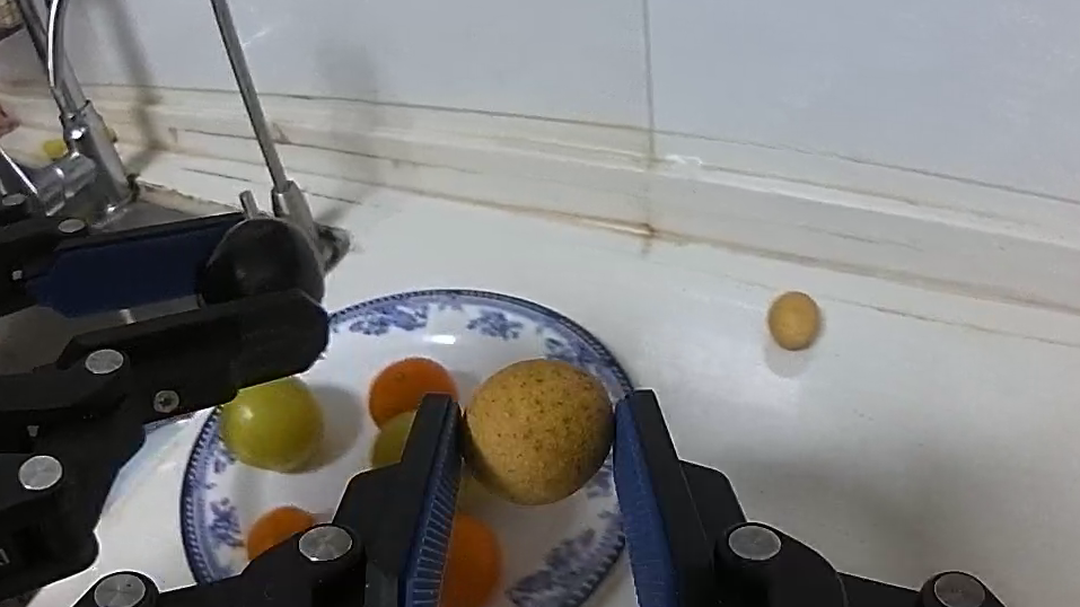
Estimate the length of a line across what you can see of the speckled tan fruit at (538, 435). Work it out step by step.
Physical span ~ 2.5 cm
Edge pixels: (538, 360), (538, 504)
Span in the image = 504 - 360 = 144 px
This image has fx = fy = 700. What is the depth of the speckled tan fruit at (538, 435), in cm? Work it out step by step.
Distance = focal length * physical span / span in the image = 700 * 2.5 / 144 = 12.2 cm
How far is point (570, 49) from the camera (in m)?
0.39
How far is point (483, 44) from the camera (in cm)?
41.4
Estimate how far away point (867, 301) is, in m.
0.35
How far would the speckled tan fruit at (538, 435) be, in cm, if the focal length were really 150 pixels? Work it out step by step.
Distance = focal length * physical span / span in the image = 150 * 2.5 / 144 = 2.6 cm
